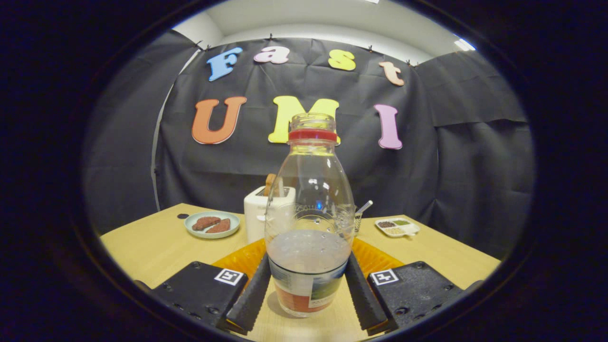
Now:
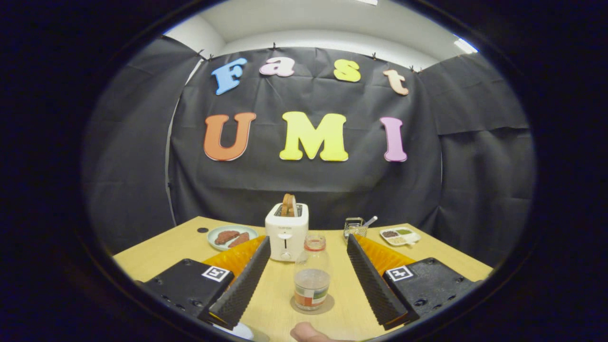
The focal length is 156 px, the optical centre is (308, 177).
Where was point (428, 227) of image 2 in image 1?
[425, 219]
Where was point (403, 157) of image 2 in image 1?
[399, 145]
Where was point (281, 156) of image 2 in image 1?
[270, 138]
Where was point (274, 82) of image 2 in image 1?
[267, 69]
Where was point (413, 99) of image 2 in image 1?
[409, 90]
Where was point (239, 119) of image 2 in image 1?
[229, 103]
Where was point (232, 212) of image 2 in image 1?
[216, 198]
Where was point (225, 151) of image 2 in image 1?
[213, 134]
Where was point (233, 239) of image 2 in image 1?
[212, 225]
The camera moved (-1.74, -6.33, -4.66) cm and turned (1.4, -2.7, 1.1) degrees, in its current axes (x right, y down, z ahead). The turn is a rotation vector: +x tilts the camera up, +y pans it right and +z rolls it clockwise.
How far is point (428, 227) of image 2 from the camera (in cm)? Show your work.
Match in image 1: (425, 219)
Lens distortion: too large to triangulate
Depth by eye ≈ 81.1 cm
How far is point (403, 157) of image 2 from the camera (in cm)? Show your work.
Match in image 1: (399, 145)
Lens distortion: too large to triangulate
Depth by eye ≈ 76.4 cm
